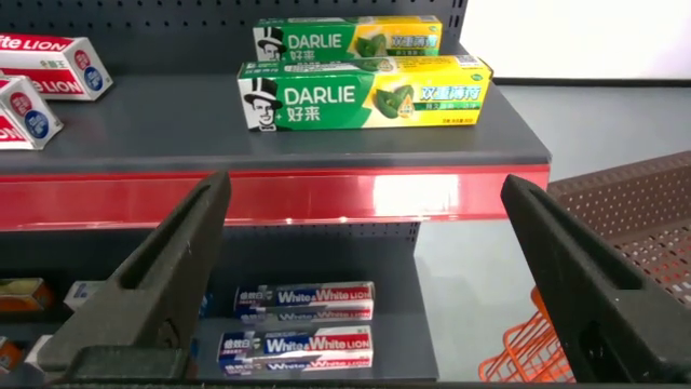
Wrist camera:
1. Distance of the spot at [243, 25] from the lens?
Roughly 47.5 centimeters.
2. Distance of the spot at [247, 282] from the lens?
Roughly 66.5 centimeters.
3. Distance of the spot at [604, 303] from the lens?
Roughly 7.6 centimeters.
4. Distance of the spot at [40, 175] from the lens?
Roughly 25.3 centimeters.
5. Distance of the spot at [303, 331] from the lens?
Roughly 56.3 centimeters.
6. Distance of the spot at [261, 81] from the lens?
Roughly 25.7 centimeters.
